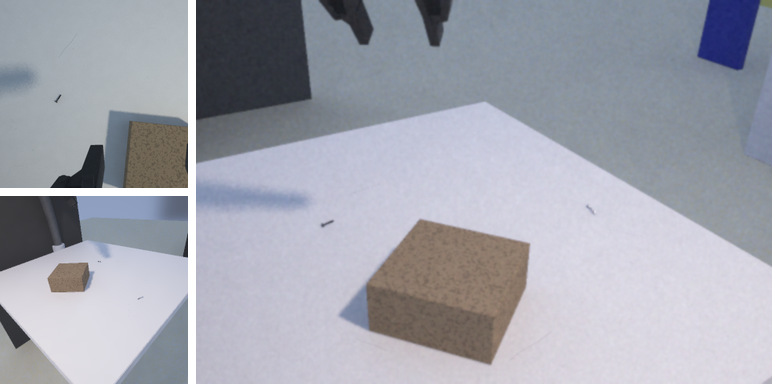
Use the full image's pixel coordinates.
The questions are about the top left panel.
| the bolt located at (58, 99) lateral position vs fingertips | left by 0.153m |
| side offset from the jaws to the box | right by 0.043m |
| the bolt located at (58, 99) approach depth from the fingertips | 0.268m |
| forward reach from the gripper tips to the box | 0.177m |
